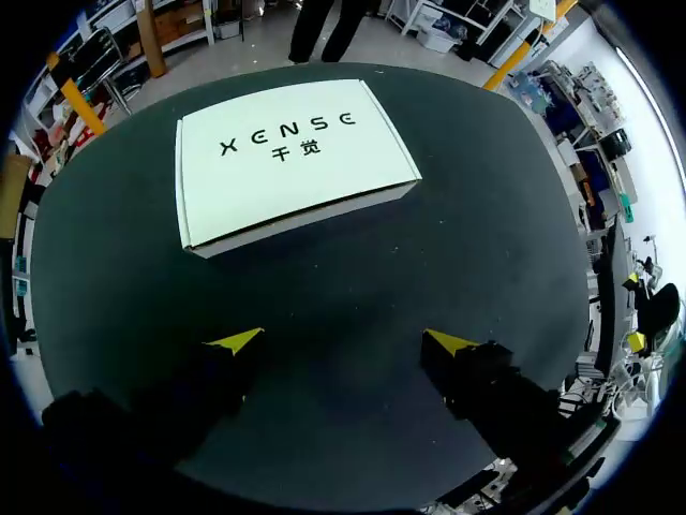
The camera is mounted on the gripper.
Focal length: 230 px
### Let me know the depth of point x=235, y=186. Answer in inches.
5.8 inches.

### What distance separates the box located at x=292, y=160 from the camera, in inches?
6.2 inches.

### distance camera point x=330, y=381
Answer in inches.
6.8 inches.

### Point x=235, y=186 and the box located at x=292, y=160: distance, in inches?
1.8 inches.

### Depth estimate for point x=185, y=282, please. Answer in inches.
6.5 inches.

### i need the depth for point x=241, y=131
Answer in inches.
6.1 inches.

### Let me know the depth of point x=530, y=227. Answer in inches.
10.5 inches.

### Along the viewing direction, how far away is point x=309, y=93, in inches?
6.9 inches.

